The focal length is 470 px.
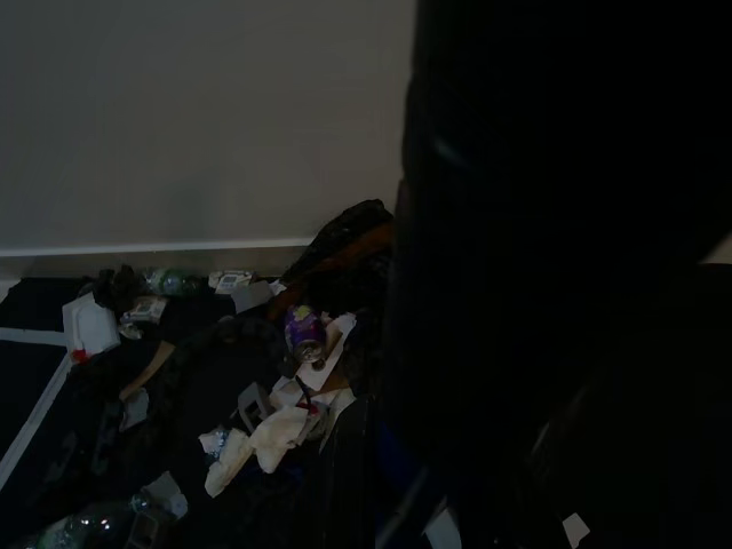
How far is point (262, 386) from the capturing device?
49.1 centimetres

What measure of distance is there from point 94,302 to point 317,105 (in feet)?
1.328

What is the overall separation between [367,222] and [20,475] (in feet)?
1.494

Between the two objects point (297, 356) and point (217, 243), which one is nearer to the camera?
point (297, 356)

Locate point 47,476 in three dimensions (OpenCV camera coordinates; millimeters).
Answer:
(-326, 197, 460)

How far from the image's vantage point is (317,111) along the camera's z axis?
42.6cm

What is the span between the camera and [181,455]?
1.525ft

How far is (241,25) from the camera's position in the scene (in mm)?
374

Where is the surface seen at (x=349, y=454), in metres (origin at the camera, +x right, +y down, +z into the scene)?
(-0.004, 0.029, 0.076)

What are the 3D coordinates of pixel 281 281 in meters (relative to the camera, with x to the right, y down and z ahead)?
(-0.102, 0.003, 0.531)

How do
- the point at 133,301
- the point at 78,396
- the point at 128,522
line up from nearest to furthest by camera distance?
the point at 128,522
the point at 78,396
the point at 133,301

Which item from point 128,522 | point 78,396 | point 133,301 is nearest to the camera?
point 128,522

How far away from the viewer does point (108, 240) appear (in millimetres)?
601

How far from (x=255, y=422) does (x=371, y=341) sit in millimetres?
141

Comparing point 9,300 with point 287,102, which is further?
point 9,300

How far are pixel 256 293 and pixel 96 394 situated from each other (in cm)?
20.7

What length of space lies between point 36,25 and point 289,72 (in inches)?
8.78

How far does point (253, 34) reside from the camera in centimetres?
37.9

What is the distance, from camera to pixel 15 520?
454mm

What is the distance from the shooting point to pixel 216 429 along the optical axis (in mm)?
468

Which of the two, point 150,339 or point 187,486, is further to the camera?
point 150,339

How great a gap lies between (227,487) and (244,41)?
0.404 metres

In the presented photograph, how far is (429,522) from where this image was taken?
75 millimetres
